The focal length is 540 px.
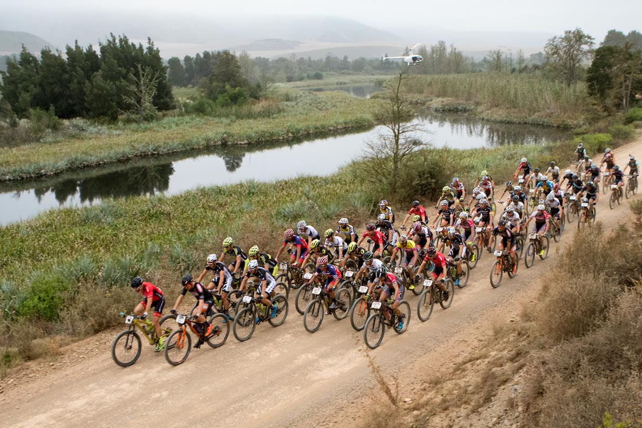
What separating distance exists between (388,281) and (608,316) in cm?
420

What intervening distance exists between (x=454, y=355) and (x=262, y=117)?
68.0 metres

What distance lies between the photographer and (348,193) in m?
26.3

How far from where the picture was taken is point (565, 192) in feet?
63.6

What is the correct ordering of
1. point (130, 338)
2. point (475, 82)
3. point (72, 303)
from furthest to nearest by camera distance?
point (475, 82) > point (72, 303) > point (130, 338)

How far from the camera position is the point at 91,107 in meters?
70.2

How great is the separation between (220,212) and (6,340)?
1433 cm

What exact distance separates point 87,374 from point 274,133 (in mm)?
51766

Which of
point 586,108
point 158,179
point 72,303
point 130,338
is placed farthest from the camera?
point 586,108

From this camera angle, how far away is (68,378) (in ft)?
34.2

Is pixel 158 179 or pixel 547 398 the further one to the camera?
pixel 158 179

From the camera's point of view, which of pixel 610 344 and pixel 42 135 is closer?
pixel 610 344

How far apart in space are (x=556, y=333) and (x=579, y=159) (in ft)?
47.8

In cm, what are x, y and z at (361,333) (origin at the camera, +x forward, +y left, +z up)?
(1184, -91, -266)

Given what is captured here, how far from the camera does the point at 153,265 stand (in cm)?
1631

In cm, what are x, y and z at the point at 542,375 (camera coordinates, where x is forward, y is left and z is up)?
(774, -322, -236)

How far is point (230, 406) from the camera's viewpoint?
9257mm

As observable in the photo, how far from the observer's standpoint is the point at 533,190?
20812 millimetres

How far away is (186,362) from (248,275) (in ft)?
7.60

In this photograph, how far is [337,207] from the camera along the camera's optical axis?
2290cm

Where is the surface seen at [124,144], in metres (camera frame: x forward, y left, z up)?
(52.13, 18.89, 6.66)

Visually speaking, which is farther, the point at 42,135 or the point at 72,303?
the point at 42,135

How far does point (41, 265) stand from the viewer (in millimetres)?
17359
